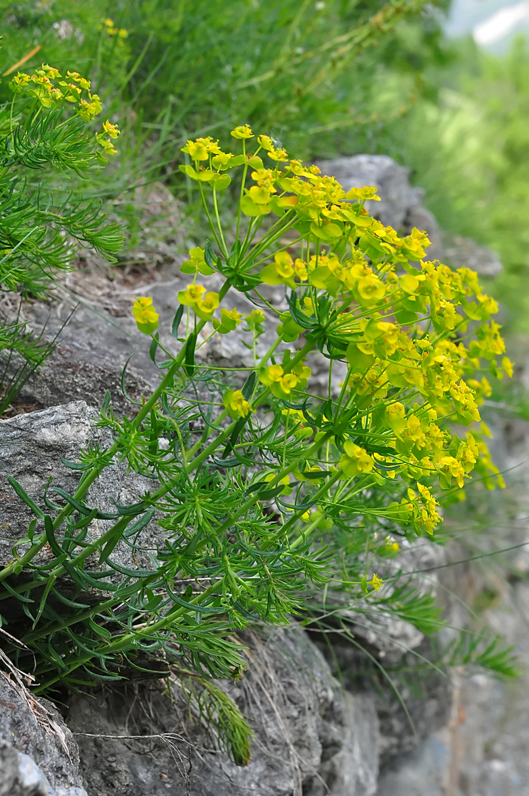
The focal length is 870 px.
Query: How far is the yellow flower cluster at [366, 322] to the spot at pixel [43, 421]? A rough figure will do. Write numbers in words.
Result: one hundred sixty-two millimetres
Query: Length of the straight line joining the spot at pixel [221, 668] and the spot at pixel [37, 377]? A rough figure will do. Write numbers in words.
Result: one hundred seventy-nine millimetres
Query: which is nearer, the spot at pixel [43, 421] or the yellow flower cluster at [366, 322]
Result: the yellow flower cluster at [366, 322]
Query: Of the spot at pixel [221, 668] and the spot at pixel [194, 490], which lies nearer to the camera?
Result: the spot at pixel [194, 490]
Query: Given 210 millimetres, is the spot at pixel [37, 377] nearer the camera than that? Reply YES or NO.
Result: NO
